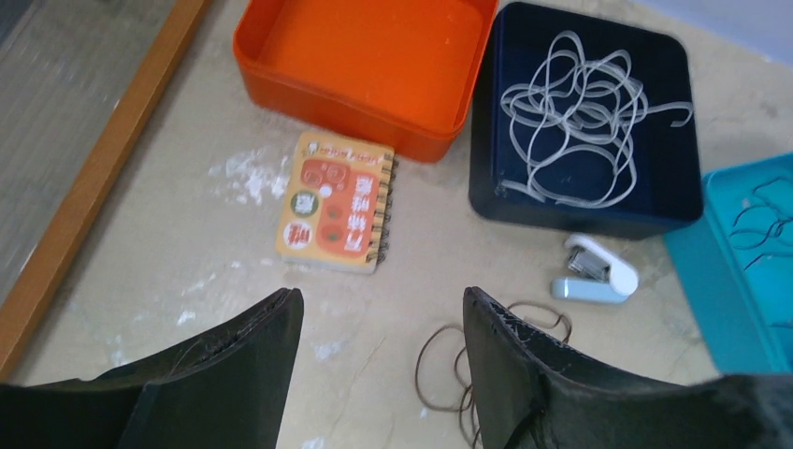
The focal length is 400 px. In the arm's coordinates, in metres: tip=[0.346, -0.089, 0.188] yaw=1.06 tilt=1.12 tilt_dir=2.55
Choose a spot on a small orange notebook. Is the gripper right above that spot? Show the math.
Small orange notebook: at (337, 201)
Where the gripper would land: (352, 322)
Gap right in the picture: about -0.016 m
Gap up in the picture: about 0.093 m
Picture right, in the arm's axes = (cos(yaw), sin(yaw)) = (cos(1.06), sin(1.06)) = (0.489, 0.872)
Picture up, in the arm's axes = (-sin(yaw), cos(yaw)) = (-0.872, 0.489)
Move = gap right * picture right + gap up * picture up = -0.016 * (0.489, 0.872) + 0.093 * (-0.872, 0.489) = (-0.089, 0.032) m
Goal = tip + move = (0.346, -0.089) + (-0.089, 0.032) = (0.257, -0.057) m
Length of the move = sqrt((-0.089)^2 + 0.032^2) = 0.095 m
Lined up (within 0.02 m)? 0.095 >= 0.02, so no
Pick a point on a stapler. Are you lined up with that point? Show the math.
Stapler: at (594, 276)
Where the gripper would land: (352, 322)
Gap right in the picture: about 0.201 m
Gap up in the picture: about 0.039 m
Picture right, in the arm's axes = (cos(yaw), sin(yaw)) = (cos(1.06), sin(1.06)) = (0.489, 0.872)
Picture up, in the arm's axes = (-sin(yaw), cos(yaw)) = (-0.872, 0.489)
Move = gap right * picture right + gap up * picture up = 0.201 * (0.489, 0.872) + 0.039 * (-0.872, 0.489) = (0.064, 0.194) m
Goal = tip + move = (0.346, -0.089) + (0.064, 0.194) = (0.410, 0.105) m
Length of the move = sqrt(0.064^2 + 0.194^2) = 0.204 m
Lined up (within 0.02 m)? 0.204 >= 0.02, so no
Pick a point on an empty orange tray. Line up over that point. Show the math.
Empty orange tray: at (365, 56)
Where the gripper would land: (352, 322)
Gap right in the picture: about 0.001 m
Gap up in the picture: about 0.238 m
Picture right, in the arm's axes = (cos(yaw), sin(yaw)) = (cos(1.06), sin(1.06)) = (0.489, 0.872)
Picture up, in the arm's axes = (-sin(yaw), cos(yaw)) = (-0.872, 0.489)
Move = gap right * picture right + gap up * picture up = 0.001 * (0.489, 0.872) + 0.238 * (-0.872, 0.489) = (-0.207, 0.117) m
Goal = tip + move = (0.346, -0.089) + (-0.207, 0.117) = (0.139, 0.028) m
Length of the move = sqrt((-0.207)^2 + 0.117^2) = 0.238 m
Lined up before the move (within 0.02 m)? 0.238 >= 0.02, so no
